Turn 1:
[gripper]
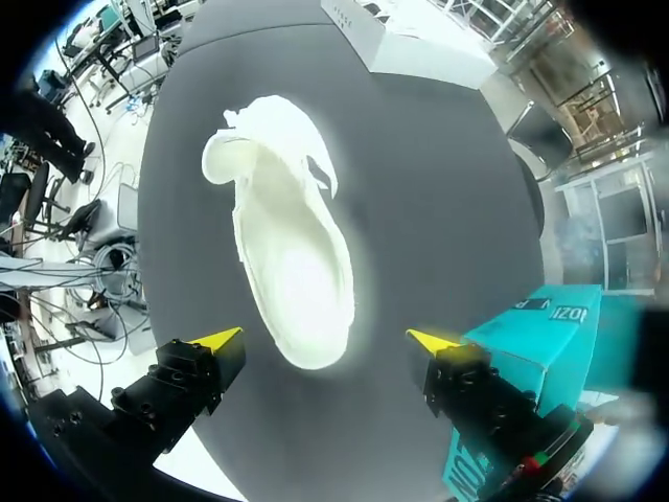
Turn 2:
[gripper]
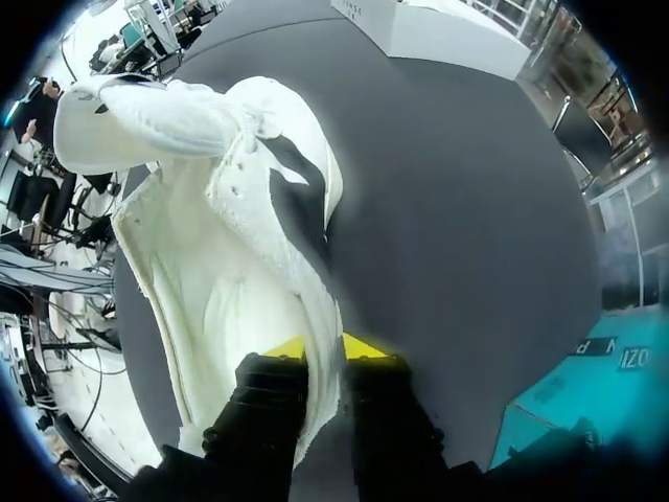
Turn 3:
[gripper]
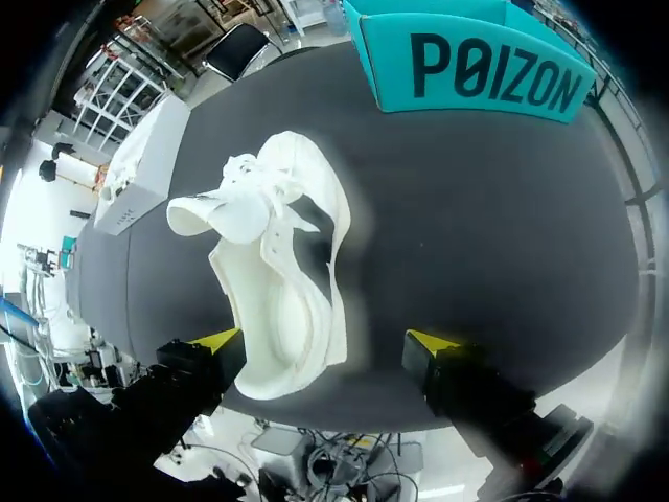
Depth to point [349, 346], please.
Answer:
around 22.8 centimetres
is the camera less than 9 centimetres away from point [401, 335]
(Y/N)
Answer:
N
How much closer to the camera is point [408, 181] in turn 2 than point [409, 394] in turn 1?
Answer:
7.4 centimetres
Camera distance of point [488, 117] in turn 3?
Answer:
around 21.0 centimetres
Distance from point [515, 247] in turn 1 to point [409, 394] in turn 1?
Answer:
around 30.7 centimetres
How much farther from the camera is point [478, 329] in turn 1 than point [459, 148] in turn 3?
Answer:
3.4 centimetres
